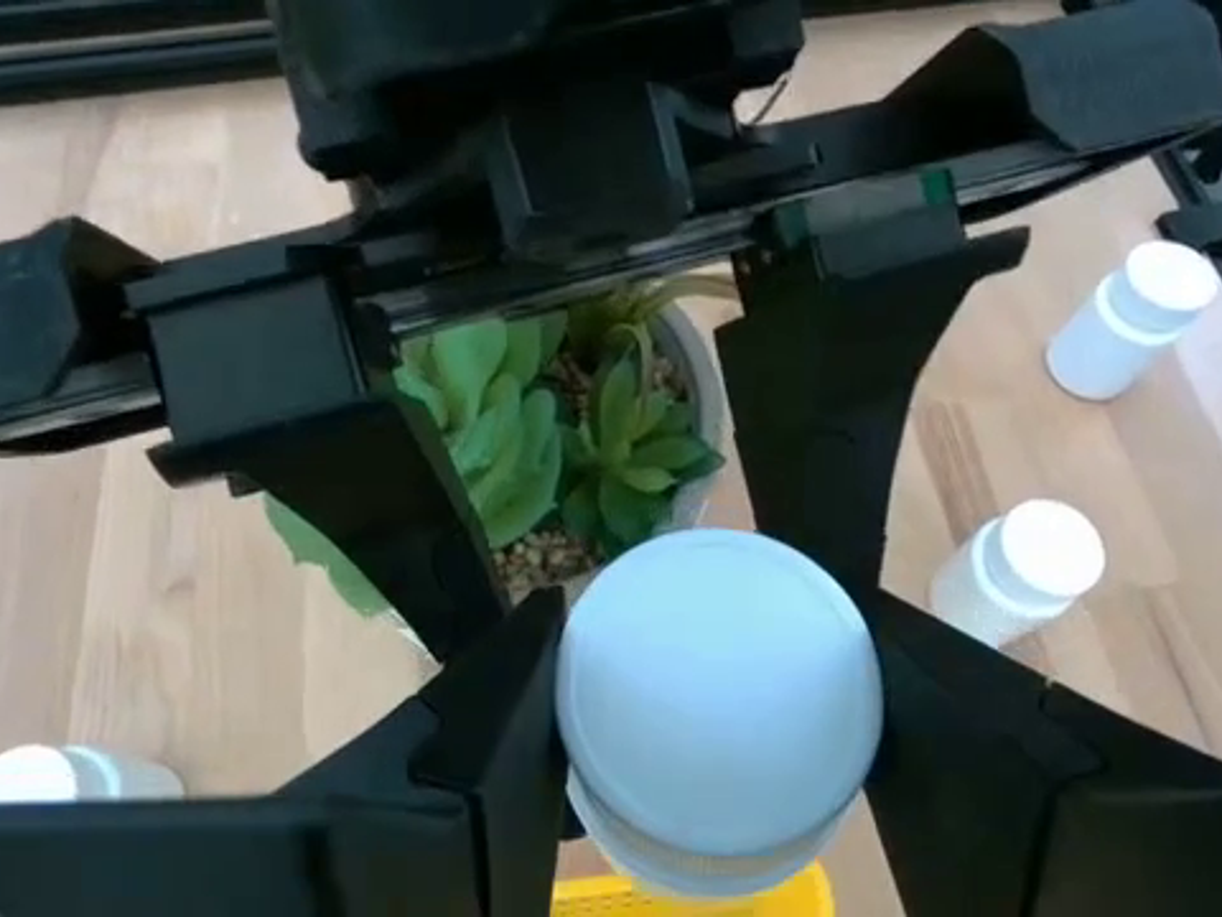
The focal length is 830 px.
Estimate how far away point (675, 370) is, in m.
0.239
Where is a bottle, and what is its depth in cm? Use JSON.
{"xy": [1151, 296], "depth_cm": 34.5}
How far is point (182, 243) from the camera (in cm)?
44.2
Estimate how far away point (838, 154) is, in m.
0.121
